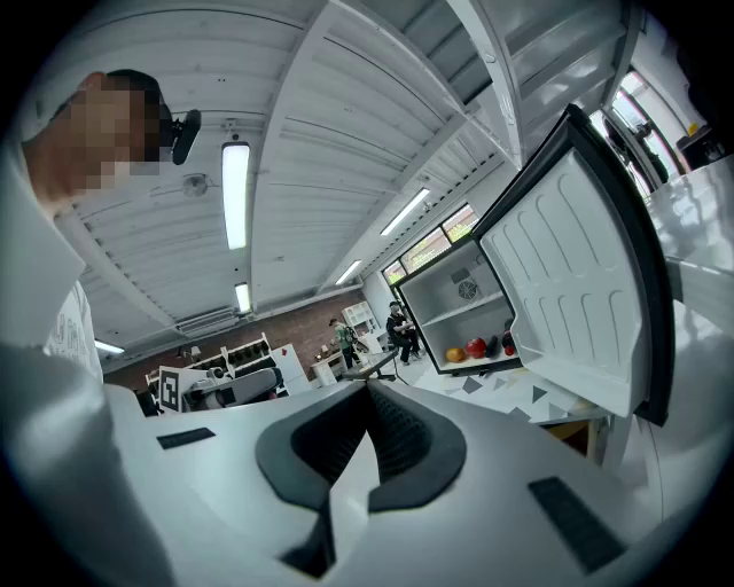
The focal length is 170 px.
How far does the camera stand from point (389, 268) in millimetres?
4675

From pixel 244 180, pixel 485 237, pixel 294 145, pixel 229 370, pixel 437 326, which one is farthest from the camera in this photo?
pixel 229 370

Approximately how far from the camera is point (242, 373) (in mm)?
3045

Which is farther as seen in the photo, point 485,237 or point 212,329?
point 212,329

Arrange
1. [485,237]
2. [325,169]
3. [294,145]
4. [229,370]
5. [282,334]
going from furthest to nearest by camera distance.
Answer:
1. [282,334]
2. [229,370]
3. [325,169]
4. [294,145]
5. [485,237]

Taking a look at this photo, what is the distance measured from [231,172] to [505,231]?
1609 mm

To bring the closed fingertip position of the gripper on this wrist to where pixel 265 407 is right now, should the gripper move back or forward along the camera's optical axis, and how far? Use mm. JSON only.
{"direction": "back", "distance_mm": 45}

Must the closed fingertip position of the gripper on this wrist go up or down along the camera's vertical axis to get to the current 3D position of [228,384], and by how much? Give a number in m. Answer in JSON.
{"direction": "down", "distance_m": 0.056}

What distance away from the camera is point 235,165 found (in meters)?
0.89

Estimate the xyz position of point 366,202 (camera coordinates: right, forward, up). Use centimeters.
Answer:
(-1.7, 267.1, 150.8)

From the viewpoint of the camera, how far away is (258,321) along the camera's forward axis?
3.89m

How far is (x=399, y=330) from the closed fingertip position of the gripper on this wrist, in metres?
3.33

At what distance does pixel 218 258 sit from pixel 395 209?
3.16 m

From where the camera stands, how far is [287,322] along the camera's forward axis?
425.3 centimetres

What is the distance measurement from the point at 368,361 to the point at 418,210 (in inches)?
134.28

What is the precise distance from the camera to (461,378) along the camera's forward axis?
24.28 inches

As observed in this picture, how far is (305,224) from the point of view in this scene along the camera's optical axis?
97.61 inches

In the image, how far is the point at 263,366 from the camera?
10.856 ft

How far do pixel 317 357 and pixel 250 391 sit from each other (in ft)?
14.63

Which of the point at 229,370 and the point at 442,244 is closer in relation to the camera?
the point at 229,370

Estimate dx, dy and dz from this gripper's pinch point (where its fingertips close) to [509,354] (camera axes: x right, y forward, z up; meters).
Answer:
(0.462, 0.341, -0.143)

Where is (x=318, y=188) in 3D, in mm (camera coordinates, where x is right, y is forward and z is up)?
(-623, 1960, 1331)

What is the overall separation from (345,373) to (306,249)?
2310 mm

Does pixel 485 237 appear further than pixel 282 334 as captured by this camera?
No

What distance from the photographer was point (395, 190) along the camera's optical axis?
93.08 inches

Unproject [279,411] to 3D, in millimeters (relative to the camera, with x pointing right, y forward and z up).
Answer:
(-37, 61, -50)

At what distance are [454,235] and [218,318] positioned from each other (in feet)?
18.96
